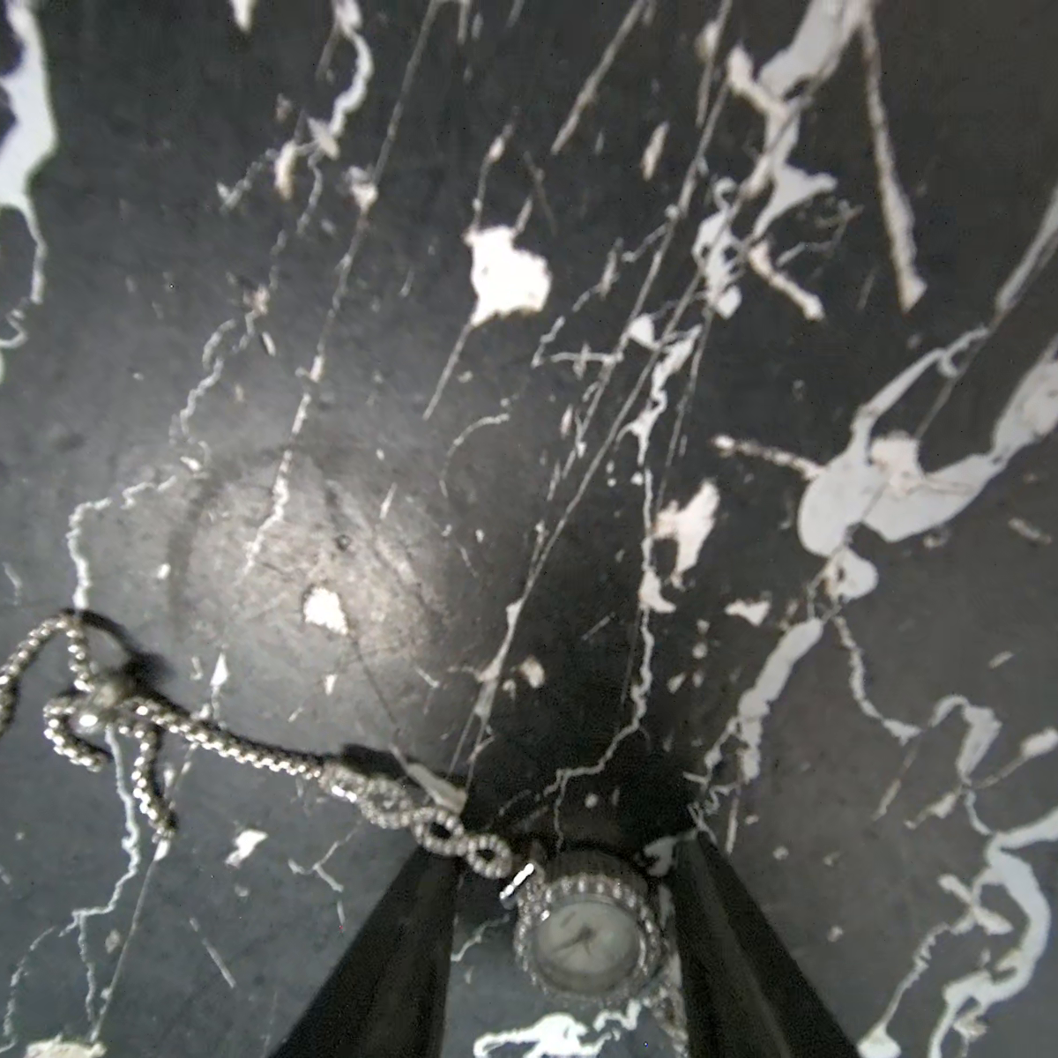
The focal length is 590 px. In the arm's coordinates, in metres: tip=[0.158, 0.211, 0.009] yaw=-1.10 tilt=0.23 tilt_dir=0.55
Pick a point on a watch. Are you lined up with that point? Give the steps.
Watch: pixel (588, 935)
Going straight down, the gripper lands at: (574, 872)
Offset right in the image ≈ 0.003 m
Offset up in the image ≈ -0.008 m
Image right, in the arm's axes = (cos(yaw), sin(yaw)) = (cos(-1.10), sin(-1.10)) = (0.454, -0.891)
Image up, in the arm's axes = (-sin(yaw), cos(yaw)) = (0.891, 0.454)
Move = offset right × image right + offset up × image up = 0.003 × (0.454, -0.891) + (-0.008) × (0.891, 0.454) = (-0.006, -0.006) m
New position = tip + move = (0.158, 0.211) + (-0.006, -0.006) = (0.152, 0.205) m
Distance to move = √((-0.006)² + (-0.006)²) = 0.008 m
Lined up (within 0.02 m)? 0.008 < 0.02, so yes
